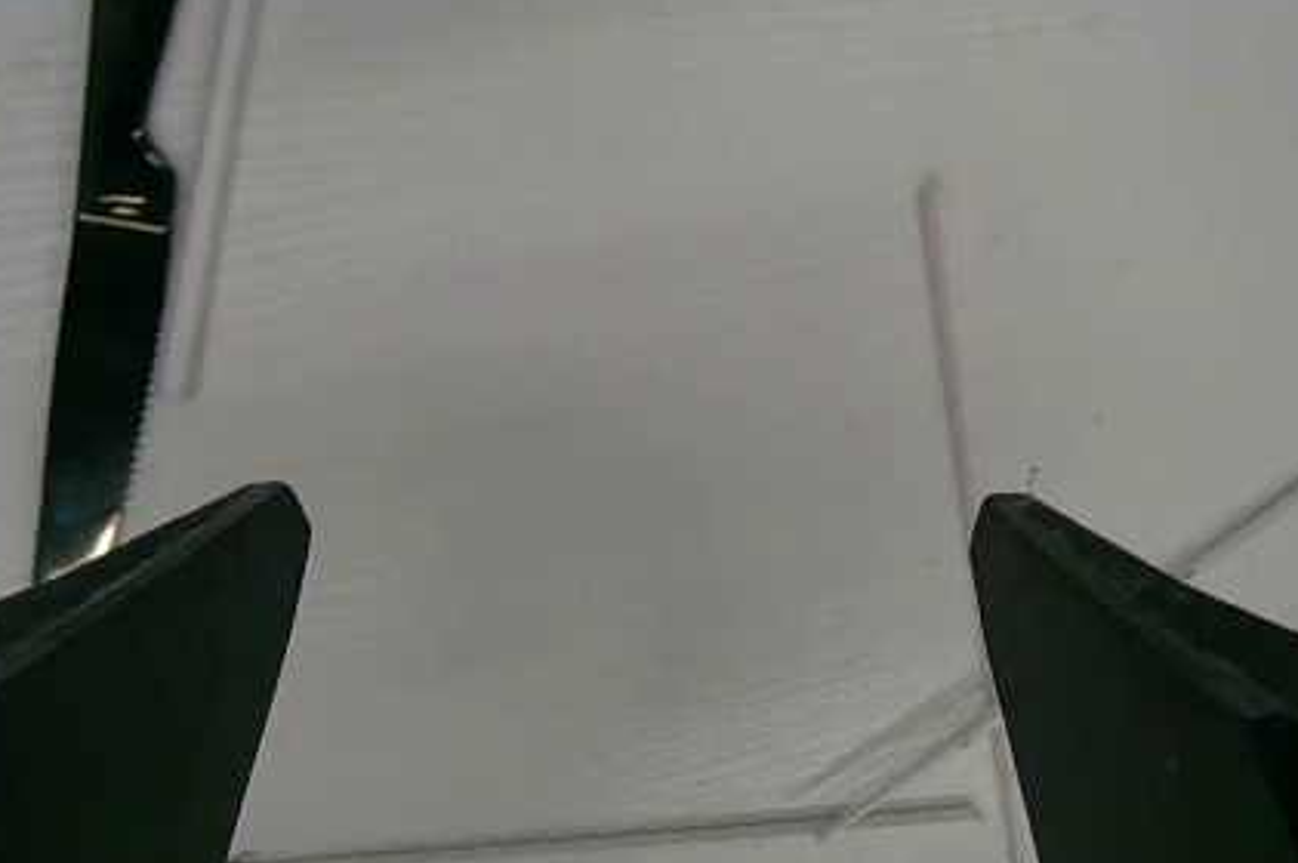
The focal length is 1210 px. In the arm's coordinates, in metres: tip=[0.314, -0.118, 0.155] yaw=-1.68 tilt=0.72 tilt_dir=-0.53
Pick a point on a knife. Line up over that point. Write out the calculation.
Knife: pixel (124, 195)
Where the gripper would land: (459, 317)
Gap right in the image ≈ -0.068 m
Gap up in the image ≈ 0.030 m
Image right, in the arm's axes = (cos(yaw), sin(yaw)) = (cos(-1.68), sin(-1.68)) = (-0.109, -0.994)
Image up, in the arm's axes = (-sin(yaw), cos(yaw)) = (0.994, -0.109)
Move = gap right × image right + gap up × image up = -0.068 × (-0.109, -0.994) + 0.030 × (0.994, -0.109) = (0.037, 0.064) m
Target = tip + move = (0.314, -0.118) + (0.037, 0.064) = (0.351, -0.054) m
Distance to move = √(0.037² + 0.064²) = 0.074 m
Lined up to begin with (within 0.02 m)? 0.074 ≥ 0.02, so no
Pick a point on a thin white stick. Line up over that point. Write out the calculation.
Thin white stick: pixel (208, 201)
Where the gripper would land: (459, 317)
Gap right in the image ≈ -0.051 m
Gap up in the image ≈ 0.029 m
Image right, in the arm's axes = (cos(yaw), sin(yaw)) = (cos(-1.68), sin(-1.68)) = (-0.109, -0.994)
Image up, in the arm's axes = (-sin(yaw), cos(yaw)) = (0.994, -0.109)
Move = gap right × image right + gap up × image up = -0.051 × (-0.109, -0.994) + 0.029 × (0.994, -0.109) = (0.034, 0.048) m
Target = tip + move = (0.314, -0.118) + (0.034, 0.048) = (0.348, -0.070) m
Distance to move = √(0.034² + 0.048²) = 0.059 m
Lined up to begin with (within 0.02 m)? 0.059 ≥ 0.02, so no
